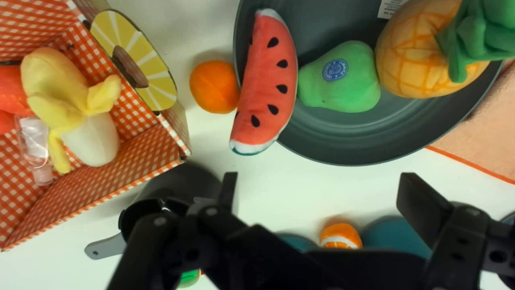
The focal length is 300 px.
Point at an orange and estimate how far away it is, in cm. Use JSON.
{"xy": [215, 86], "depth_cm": 29.3}
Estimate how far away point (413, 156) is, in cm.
37.2
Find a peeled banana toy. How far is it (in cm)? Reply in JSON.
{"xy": [76, 108], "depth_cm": 29.2}
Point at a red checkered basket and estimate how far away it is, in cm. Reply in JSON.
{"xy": [100, 185], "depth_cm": 31.1}
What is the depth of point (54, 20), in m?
0.271
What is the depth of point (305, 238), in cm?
44.3
